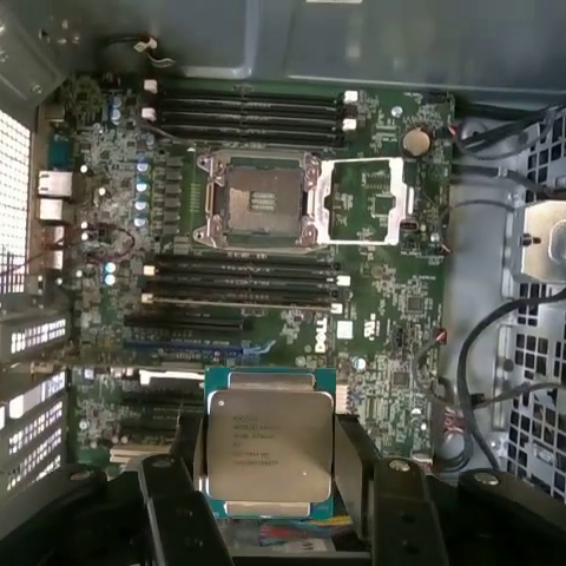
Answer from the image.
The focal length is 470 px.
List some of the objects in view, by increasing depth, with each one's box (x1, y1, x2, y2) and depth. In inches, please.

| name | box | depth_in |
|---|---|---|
| metal CPU socket | [206, 389, 334, 515] | 6.3 |
| black cable | [453, 111, 558, 160] | 13.5 |
| black RAM slot | [124, 315, 245, 334] | 13.8 |
| black RAM slot | [162, 111, 336, 134] | 13.8 |
| black RAM slot | [157, 100, 341, 124] | 13.8 |
| black RAM slot | [159, 88, 341, 113] | 13.9 |
| black RAM slot | [163, 125, 343, 147] | 13.9 |
| black RAM slot | [162, 119, 337, 138] | 13.9 |
| green motherboard | [60, 75, 454, 466] | 13.9 |
| black RAM slot | [147, 254, 341, 271] | 13.9 |
| black RAM slot | [151, 285, 334, 307] | 13.9 |
| black RAM slot | [157, 265, 335, 282] | 13.9 |
| metal CPU socket | [193, 149, 320, 254] | 14.0 |
| black RAM slot | [144, 274, 337, 294] | 14.0 |

